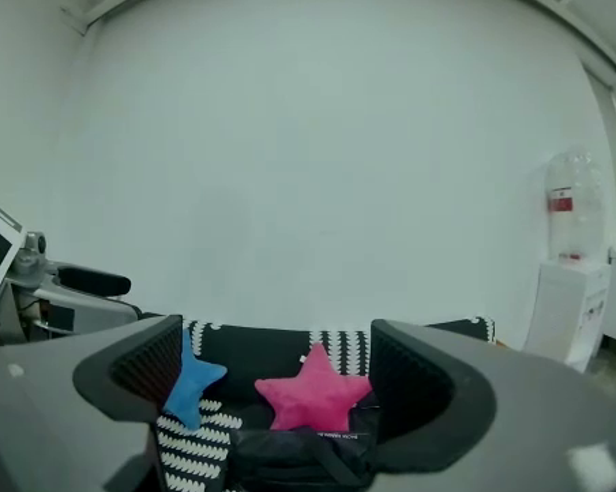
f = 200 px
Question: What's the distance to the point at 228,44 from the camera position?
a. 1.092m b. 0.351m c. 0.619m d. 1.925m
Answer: c. 0.619m

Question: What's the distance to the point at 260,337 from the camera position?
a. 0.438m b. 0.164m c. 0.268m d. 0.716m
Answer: d. 0.716m

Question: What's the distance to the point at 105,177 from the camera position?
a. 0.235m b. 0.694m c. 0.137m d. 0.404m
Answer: b. 0.694m

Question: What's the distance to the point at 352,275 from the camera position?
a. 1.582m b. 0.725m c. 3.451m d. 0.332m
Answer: b. 0.725m

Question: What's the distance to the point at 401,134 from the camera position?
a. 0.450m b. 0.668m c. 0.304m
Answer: b. 0.668m

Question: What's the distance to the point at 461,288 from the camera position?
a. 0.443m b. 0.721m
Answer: b. 0.721m

